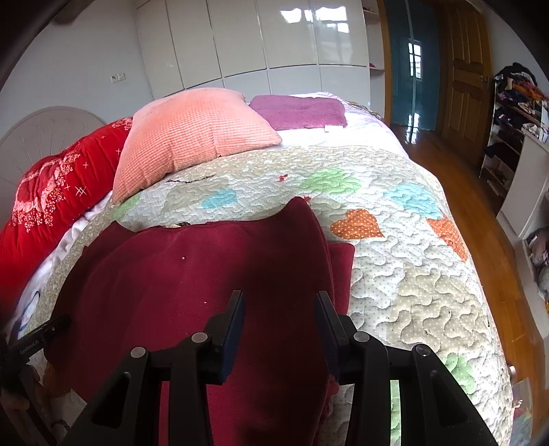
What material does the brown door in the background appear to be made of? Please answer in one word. Wood
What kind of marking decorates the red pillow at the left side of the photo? White floral pattern
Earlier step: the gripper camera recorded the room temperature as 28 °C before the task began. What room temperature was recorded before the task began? 28 °C
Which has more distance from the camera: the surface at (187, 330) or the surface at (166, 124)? The surface at (166, 124) is further.
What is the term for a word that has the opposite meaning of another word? An antonym
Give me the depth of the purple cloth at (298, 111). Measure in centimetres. Depth: 56.3 cm.
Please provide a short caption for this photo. Gripper holding cloth over a bed
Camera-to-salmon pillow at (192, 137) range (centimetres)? I'd estimate 37.8 cm.
